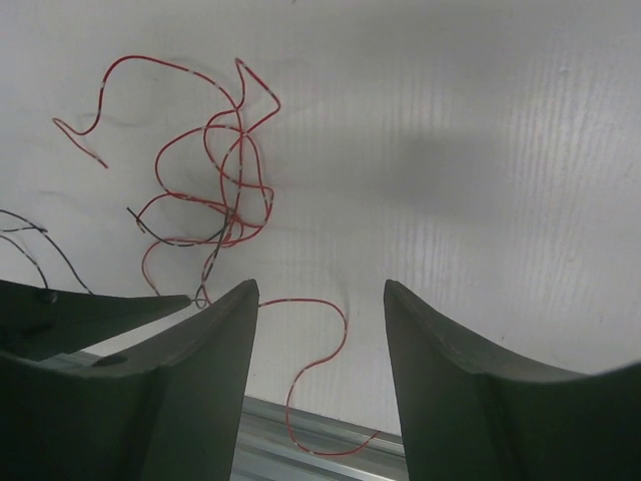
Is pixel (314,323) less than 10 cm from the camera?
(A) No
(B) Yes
A
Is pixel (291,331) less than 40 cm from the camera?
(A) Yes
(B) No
A
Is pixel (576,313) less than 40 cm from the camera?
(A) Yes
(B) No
A
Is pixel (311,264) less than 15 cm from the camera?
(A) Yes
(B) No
B
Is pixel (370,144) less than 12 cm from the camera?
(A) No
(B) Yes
A
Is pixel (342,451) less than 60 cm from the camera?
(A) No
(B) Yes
B
